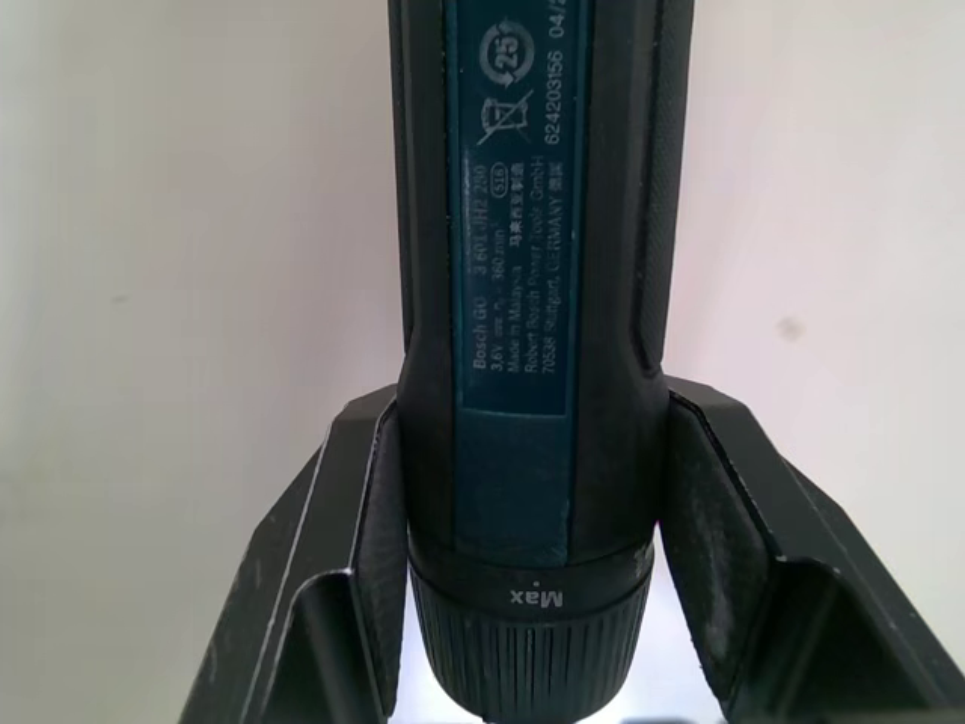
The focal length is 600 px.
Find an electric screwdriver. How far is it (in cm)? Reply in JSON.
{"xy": [540, 109], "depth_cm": 6.2}
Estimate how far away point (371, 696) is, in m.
0.069
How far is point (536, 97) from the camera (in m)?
0.061
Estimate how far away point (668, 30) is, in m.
0.065
